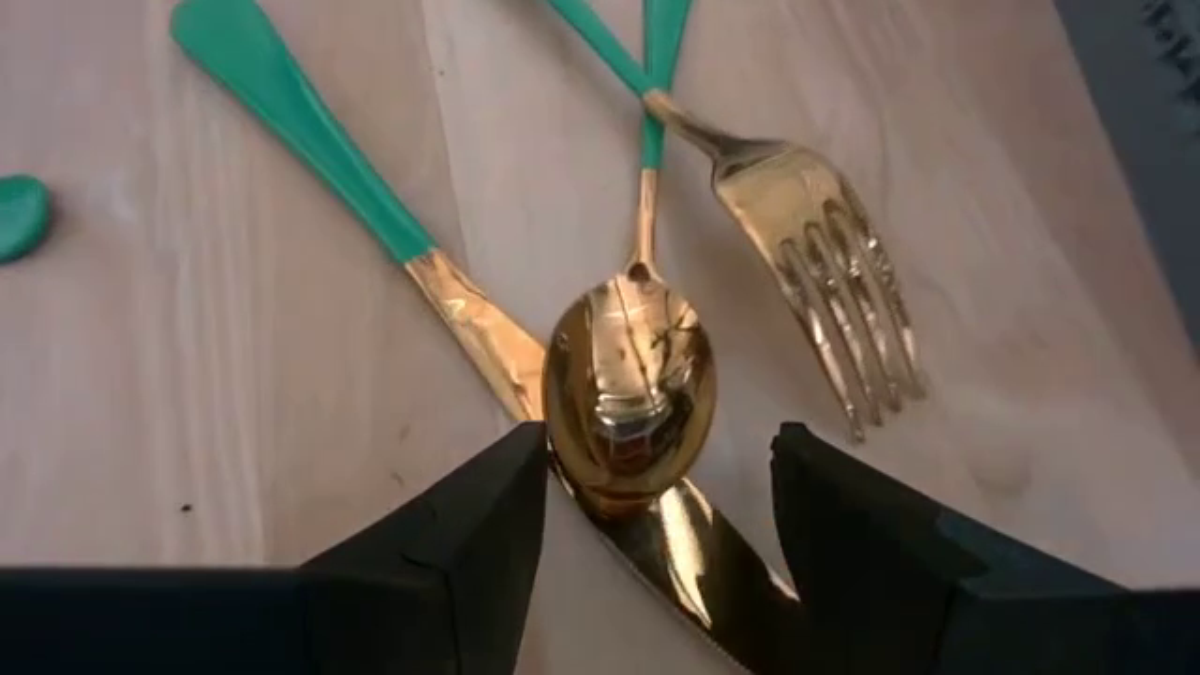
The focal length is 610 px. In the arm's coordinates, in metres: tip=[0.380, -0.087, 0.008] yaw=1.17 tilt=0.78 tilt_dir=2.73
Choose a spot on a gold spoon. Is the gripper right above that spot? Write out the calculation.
Gold spoon: pixel (629, 383)
Spot straight below the gripper: (661, 443)
Gap right in the picture ≈ -0.006 m
Gap up in the picture ≈ 0.009 m
Picture right, in the arm's axes = (cos(yaw), sin(yaw)) = (cos(1.17), sin(1.17)) = (0.390, 0.921)
Picture up, in the arm's axes = (-sin(yaw), cos(yaw)) = (-0.921, 0.390)
Move = gap right × picture right + gap up × picture up = -0.006 × (0.390, 0.921) + 0.009 × (-0.921, 0.390) = (-0.011, -0.002) m
Target = tip + move = (0.380, -0.087) + (-0.011, -0.002) = (0.369, -0.089) m
Length of the move = √((-0.011)² + (-0.002)²) = 0.011 m
Lined up (within 0.02 m)? 0.011 < 0.02, so yes
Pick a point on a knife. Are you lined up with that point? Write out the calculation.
Knife: pixel (375, 207)
Spot straight below the gripper: (661, 443)
Gap right in the picture ≈ -0.063 m
Gap up in the picture ≈ 0.057 m
Picture right, in the arm's axes = (cos(yaw), sin(yaw)) = (cos(1.17), sin(1.17)) = (0.390, 0.921)
Picture up, in the arm's axes = (-sin(yaw), cos(yaw)) = (-0.921, 0.390)
Move = gap right × picture right + gap up × picture up = -0.063 × (0.390, 0.921) + 0.057 × (-0.921, 0.390) = (-0.077, -0.036) m
Target = tip + move = (0.380, -0.087) + (-0.077, -0.036) = (0.303, -0.123) m
Length of the move = √((-0.077)² + (-0.036)²) = 0.085 m
Lined up (within 0.02 m)? 0.085 ≥ 0.02, so no
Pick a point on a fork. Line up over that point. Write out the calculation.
Fork: pixel (814, 254)
Spot straight below the gripper: (661, 443)
Gap right in the picture ≈ 0.032 m
Gap up in the picture ≈ 0.038 m
Picture right, in the arm's axes = (cos(yaw), sin(yaw)) = (cos(1.17), sin(1.17)) = (0.390, 0.921)
Picture up, in the arm's axes = (-sin(yaw), cos(yaw)) = (-0.921, 0.390)
Move = gap right × picture right + gap up × picture up = 0.032 × (0.390, 0.921) + 0.038 × (-0.921, 0.390) = (-0.023, 0.044) m
Target = tip + move = (0.380, -0.087) + (-0.023, 0.044) = (0.357, -0.043) m
Length of the move = √((-0.023)² + 0.044²) = 0.050 m
Lined up before moving (within 0.02 m)? 0.050 ≥ 0.02, so no
